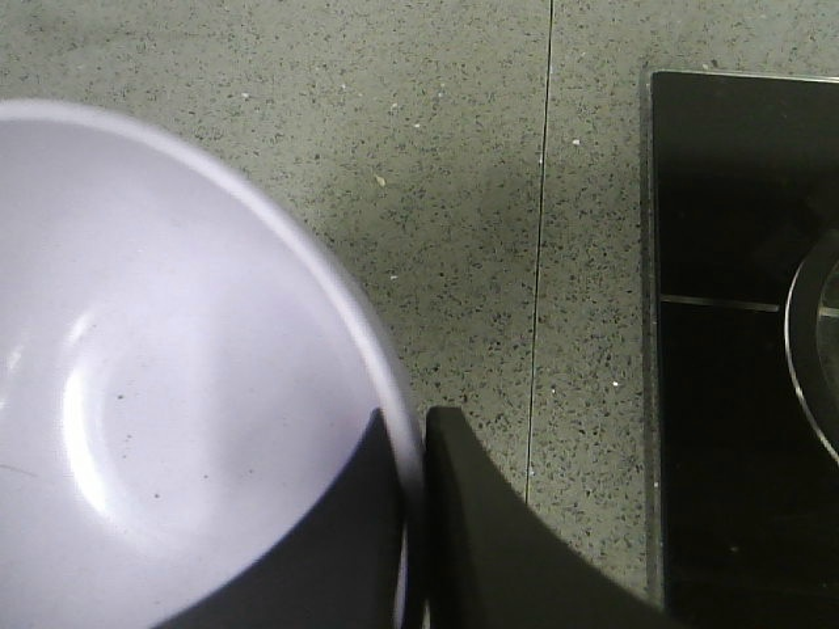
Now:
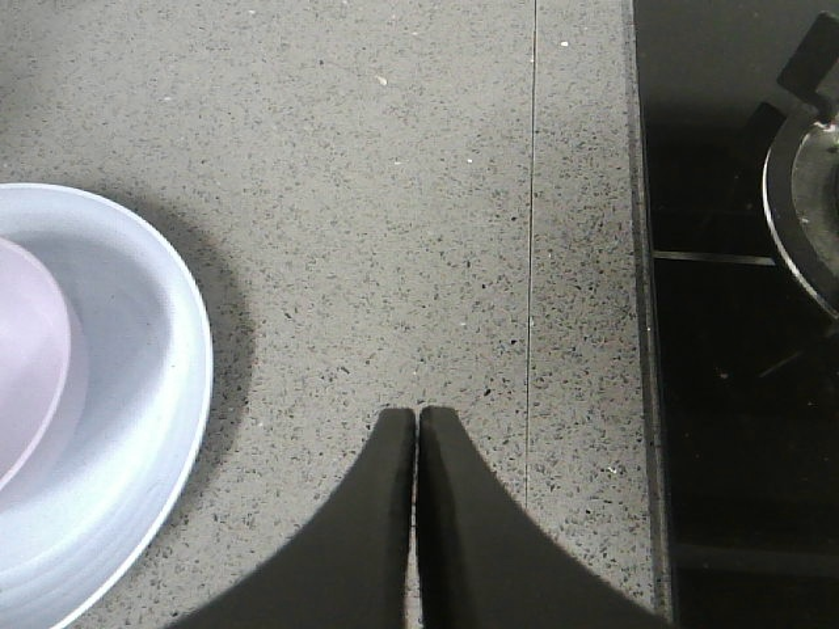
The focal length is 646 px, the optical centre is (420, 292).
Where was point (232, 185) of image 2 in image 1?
hidden
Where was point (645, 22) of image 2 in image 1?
[664, 120]
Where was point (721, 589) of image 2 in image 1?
out of view
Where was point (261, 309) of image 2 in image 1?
hidden
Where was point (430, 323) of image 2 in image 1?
hidden
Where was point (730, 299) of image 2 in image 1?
[744, 457]
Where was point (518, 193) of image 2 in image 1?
[520, 319]
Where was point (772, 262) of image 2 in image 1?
[791, 414]
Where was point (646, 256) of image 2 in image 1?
[656, 401]
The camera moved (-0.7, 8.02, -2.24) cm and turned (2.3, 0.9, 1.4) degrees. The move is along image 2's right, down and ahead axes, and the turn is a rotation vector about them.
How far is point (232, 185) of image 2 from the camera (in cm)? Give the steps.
Match in image 1: hidden, so can't triangulate
Depth by eye ~ 36.3 cm
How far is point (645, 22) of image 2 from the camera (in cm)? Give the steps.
Match in image 1: (664, 120)
Lens distortion: small
Corrected for the turn = (664, 120) rotated by (-2.3, -0.9, -1.4) degrees = (646, 143)
Disparity in y = 143 - 22 = 121 px
Pixels from centre = 143 - 292 = -149 px
Depth = (focal length * move down - pixels from centre * move ahead) / disparity = (646 * 8.02 - (-149) * (-2.24)) / 121 = (5180.92 - 333.76) / 121 = 4847.16 / 121 = 40.1 cm
